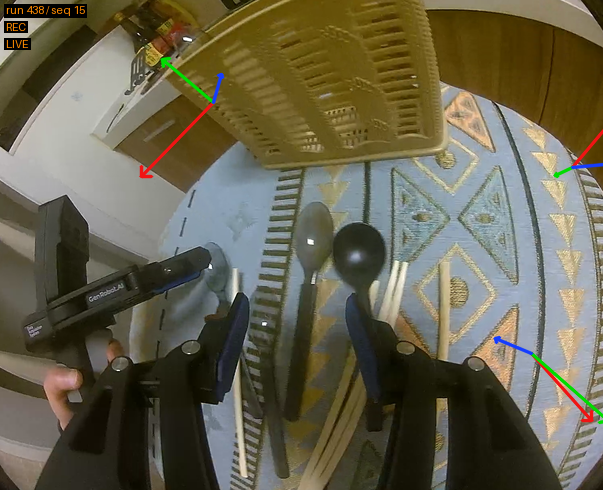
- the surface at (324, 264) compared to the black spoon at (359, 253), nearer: black spoon at (359, 253)
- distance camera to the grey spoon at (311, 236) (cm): 18.8
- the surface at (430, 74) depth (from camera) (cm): 10.6
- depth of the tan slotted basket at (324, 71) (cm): 12.2
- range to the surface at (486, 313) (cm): 12.0
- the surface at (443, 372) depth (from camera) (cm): 6.7
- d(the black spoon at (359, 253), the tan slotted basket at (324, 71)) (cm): 11.7
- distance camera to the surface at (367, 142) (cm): 17.9
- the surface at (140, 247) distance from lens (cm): 65.6
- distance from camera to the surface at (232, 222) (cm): 25.5
